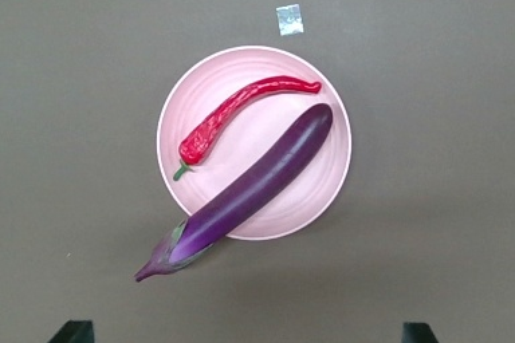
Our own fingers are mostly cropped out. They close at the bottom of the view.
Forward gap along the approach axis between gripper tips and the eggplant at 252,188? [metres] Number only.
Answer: 0.324
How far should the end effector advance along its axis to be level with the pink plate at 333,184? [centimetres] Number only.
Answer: 36.4
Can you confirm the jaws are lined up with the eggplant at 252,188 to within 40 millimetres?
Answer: Yep.
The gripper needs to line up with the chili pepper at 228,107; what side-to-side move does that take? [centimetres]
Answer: left: 4.5
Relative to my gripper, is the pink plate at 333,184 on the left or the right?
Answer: right
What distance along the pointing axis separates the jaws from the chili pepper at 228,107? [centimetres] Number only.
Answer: 36.4
